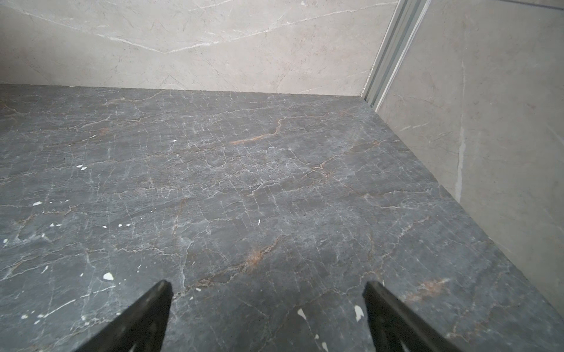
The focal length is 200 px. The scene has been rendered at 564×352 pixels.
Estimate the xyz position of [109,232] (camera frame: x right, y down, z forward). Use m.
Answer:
(-0.155, 0.050, 0.189)

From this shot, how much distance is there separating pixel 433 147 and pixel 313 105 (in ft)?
0.739

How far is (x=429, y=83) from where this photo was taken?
35.0 cm

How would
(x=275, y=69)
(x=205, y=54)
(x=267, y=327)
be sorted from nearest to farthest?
(x=267, y=327)
(x=205, y=54)
(x=275, y=69)

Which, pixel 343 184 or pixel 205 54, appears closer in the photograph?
pixel 343 184

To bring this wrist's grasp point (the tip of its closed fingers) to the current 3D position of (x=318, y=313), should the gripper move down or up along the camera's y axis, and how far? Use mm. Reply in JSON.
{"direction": "down", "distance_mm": 53}

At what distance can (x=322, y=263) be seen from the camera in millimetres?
187

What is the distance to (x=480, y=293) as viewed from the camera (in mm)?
181

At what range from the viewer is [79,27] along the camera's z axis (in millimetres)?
329

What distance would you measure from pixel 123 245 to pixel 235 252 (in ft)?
0.335

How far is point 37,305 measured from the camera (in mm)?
146

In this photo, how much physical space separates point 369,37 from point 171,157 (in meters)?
0.433

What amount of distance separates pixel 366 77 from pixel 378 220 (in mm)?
352

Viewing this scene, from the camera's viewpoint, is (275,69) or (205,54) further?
(275,69)

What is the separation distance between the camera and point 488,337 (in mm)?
159

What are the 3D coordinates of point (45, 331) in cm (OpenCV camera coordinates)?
(-15.7, 10.1, 13.7)

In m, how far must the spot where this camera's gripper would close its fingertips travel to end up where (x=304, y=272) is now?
0.095

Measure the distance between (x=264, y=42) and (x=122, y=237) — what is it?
14.71 inches

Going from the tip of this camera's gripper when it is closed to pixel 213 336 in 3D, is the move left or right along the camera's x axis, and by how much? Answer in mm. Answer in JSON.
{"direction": "left", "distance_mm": 43}

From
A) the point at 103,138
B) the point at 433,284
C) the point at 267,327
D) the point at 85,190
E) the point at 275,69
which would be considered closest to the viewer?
the point at 267,327

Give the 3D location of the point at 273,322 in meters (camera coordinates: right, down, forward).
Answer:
(0.001, 0.105, 0.153)

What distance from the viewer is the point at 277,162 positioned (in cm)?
27.6

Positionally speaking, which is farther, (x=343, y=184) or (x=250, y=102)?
(x=250, y=102)

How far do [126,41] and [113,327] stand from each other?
1.441 feet

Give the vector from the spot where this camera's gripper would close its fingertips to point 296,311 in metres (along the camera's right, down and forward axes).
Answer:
(0.020, 0.051, 0.064)

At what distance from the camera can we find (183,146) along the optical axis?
28.1 cm

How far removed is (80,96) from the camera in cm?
34.0
